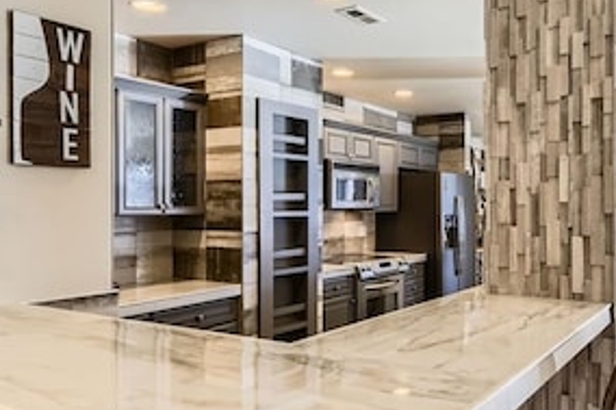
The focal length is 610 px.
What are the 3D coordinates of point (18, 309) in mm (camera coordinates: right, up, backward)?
(-860, -320, -2052)

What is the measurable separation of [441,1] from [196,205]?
2017 mm

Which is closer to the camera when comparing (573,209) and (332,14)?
(573,209)

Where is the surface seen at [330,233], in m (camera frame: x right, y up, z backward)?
(0.26, -0.27, -5.81)

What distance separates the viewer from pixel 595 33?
1.79 m

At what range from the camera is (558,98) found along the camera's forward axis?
188cm

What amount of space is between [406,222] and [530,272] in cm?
427

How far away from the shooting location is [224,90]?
4138 mm

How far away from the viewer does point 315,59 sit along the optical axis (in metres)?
4.63

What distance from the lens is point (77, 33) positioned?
2307 mm

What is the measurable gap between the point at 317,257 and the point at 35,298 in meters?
2.49

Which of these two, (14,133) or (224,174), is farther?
(224,174)

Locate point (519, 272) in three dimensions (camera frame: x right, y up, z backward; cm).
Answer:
(73, -23, -198)

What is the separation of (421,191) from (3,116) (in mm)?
4509

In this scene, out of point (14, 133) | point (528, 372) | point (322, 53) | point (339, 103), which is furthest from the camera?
point (339, 103)

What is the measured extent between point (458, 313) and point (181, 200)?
8.67 feet

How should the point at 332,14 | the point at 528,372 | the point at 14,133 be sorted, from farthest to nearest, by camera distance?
1. the point at 332,14
2. the point at 14,133
3. the point at 528,372

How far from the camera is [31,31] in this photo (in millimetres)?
2190

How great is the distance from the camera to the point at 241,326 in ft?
13.0

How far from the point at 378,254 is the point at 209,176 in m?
2.51

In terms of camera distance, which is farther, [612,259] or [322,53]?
[322,53]

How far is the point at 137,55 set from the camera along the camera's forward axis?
426 centimetres

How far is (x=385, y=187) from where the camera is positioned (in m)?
6.10
